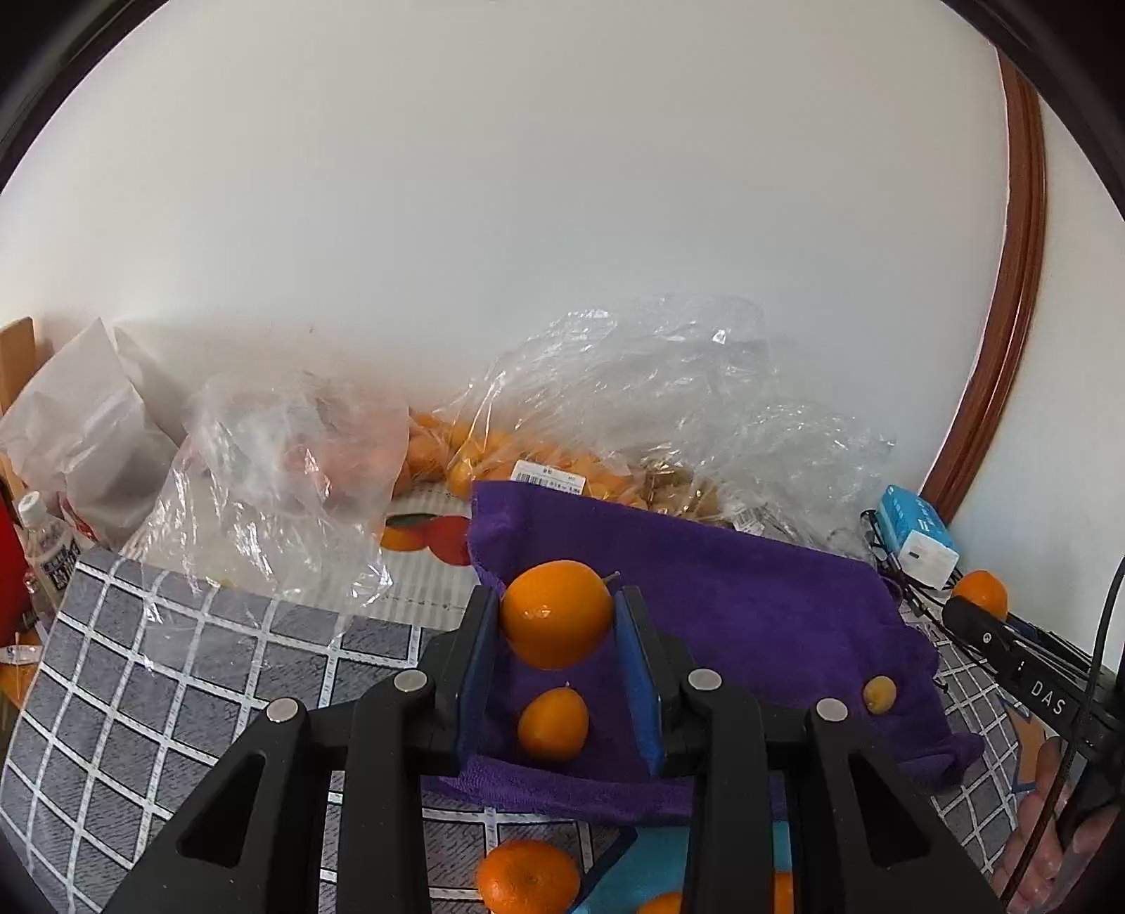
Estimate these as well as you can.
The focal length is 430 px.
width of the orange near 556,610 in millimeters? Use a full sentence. The true width of the orange near 556,610 is 29 mm.
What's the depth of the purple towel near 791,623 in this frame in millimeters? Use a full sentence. The picture puts the purple towel near 791,623 at a depth of 286 mm.
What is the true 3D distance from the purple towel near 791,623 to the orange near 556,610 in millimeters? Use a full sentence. The orange near 556,610 lies at a distance from the purple towel near 791,623 of about 266 mm.
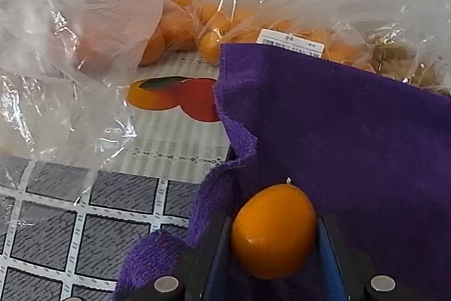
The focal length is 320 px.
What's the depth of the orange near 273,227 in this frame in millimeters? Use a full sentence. The picture puts the orange near 273,227 at a depth of 105 mm.
